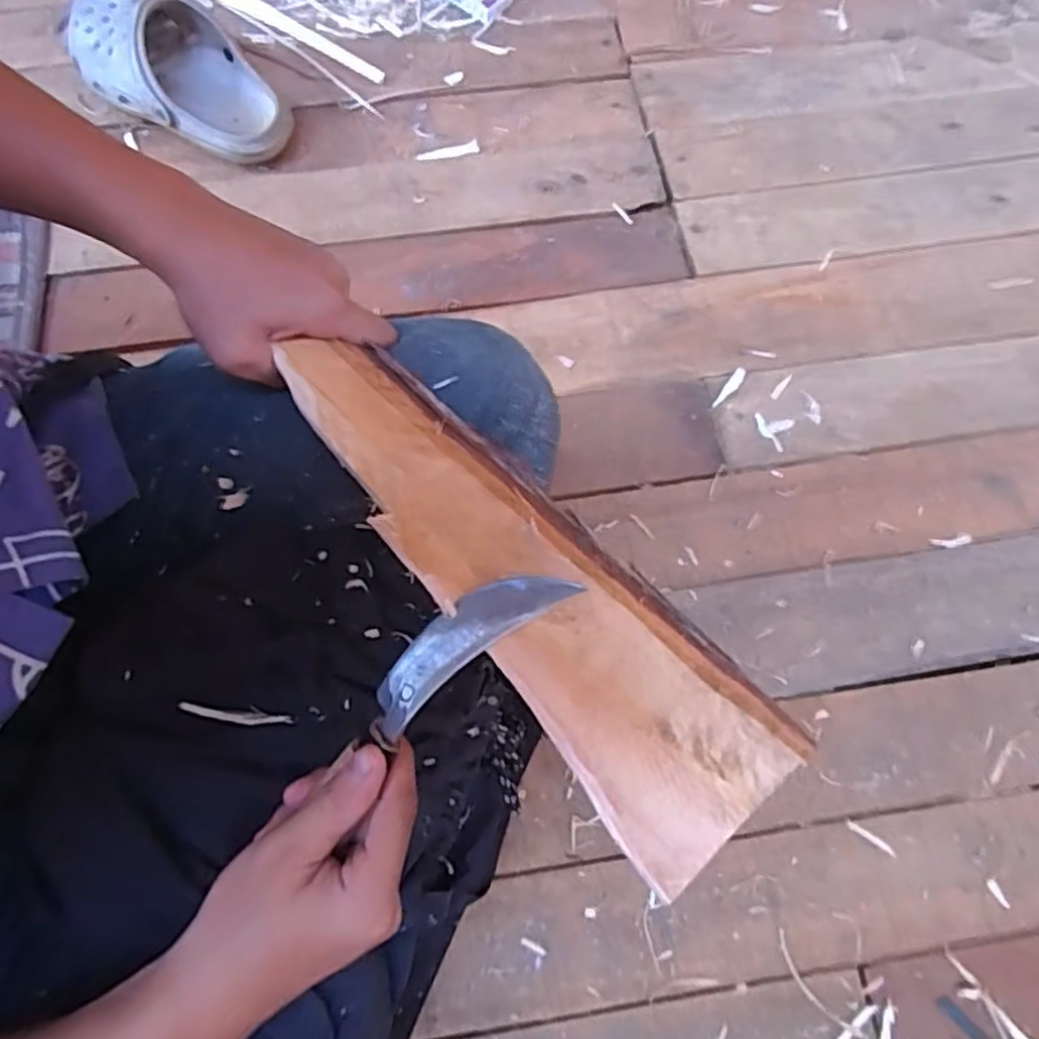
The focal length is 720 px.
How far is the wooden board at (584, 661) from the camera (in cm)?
33.0
